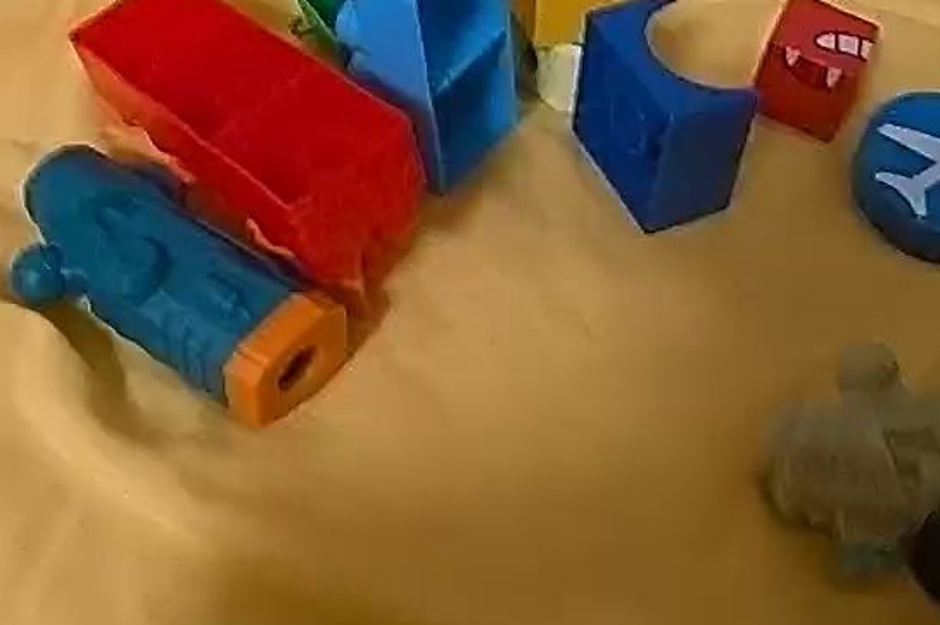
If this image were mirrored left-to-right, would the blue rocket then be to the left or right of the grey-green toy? Right.
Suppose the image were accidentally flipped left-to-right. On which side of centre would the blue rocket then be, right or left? Right.
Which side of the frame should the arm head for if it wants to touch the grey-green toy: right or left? Right.
